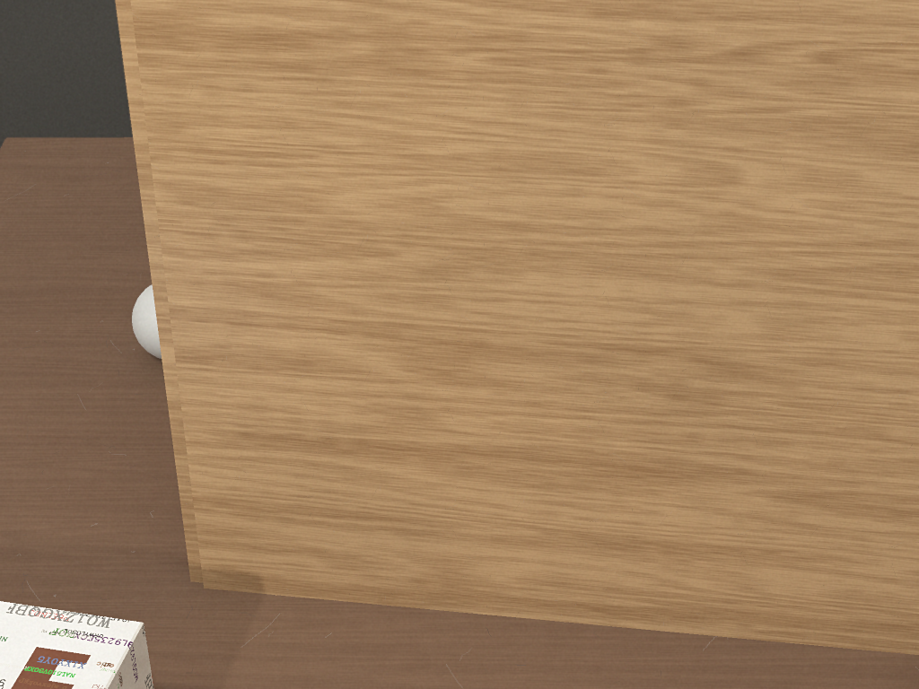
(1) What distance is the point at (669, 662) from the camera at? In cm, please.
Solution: 72.9 cm
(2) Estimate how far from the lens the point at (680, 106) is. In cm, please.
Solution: 61.0 cm
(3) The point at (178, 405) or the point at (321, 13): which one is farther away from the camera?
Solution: the point at (178, 405)
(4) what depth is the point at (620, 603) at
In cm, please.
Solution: 74.0 cm
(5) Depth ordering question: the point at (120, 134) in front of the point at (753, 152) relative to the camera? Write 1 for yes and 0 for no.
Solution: 0
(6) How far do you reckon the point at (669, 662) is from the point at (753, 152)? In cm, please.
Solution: 23.0 cm
